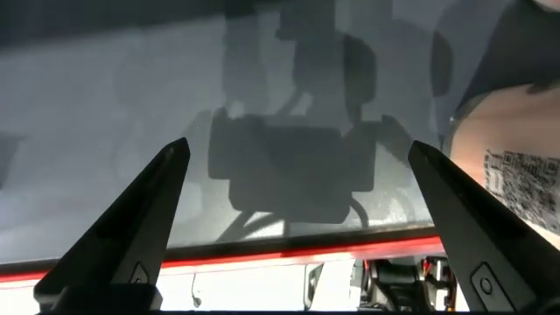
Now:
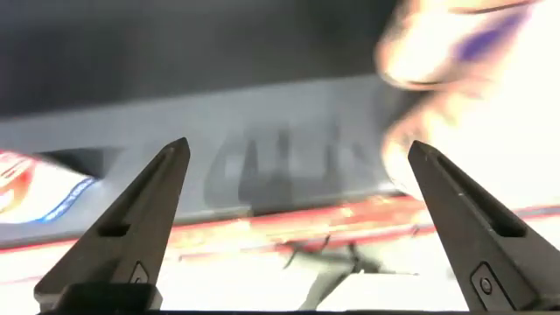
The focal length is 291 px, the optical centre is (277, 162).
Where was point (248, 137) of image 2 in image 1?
[223, 131]
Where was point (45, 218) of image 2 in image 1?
out of view
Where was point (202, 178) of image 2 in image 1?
hidden
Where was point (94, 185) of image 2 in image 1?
out of view
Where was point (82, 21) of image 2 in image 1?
out of view
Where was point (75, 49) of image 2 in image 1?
out of view
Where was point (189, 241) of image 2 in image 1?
hidden
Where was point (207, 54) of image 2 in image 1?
out of view
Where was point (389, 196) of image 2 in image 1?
hidden
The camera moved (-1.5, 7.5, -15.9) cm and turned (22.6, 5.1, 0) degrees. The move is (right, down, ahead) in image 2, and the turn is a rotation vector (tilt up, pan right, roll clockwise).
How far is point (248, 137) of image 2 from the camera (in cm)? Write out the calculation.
Match in image 1: (223, 131)
Lens distortion: small
Corrected for the turn = (223, 131) rotated by (-22.6, -5.1, 0) degrees = (193, 249)
Shift in y = 249 - 137 = 112 px
Pixels from centre = 249 - 162 = 87 px
Depth = (focal length · move down - pixels from centre · move ahead) / shift = (291 · 7.5 - 87 · (-15.9)) / 112 = (2182.5 - (-1383.3)) / 112 = 3565.8 / 112 = 31.8 cm
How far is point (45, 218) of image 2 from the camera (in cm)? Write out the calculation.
Match in image 1: out of view, so can't triangulate
Depth ≈ 27.7 cm
